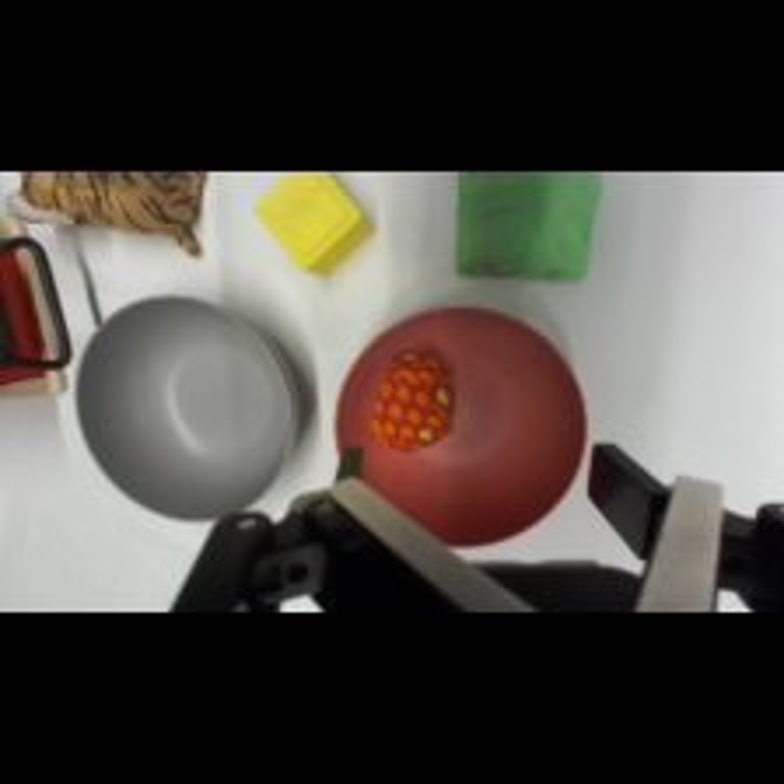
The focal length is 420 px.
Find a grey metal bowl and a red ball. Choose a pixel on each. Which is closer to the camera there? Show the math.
Grey metal bowl: pixel (183, 407), depth ≈ 37.7 cm
Red ball: pixel (414, 400), depth ≈ 30.8 cm
Compare the depths: 30.8 < 37.7
Answer: red ball
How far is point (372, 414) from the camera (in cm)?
32.1
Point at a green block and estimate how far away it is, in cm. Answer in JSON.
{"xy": [526, 225], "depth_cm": 27.1}
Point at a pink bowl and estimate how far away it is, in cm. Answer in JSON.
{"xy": [516, 439], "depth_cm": 33.5}
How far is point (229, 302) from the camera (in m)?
0.35
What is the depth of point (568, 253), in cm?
28.3
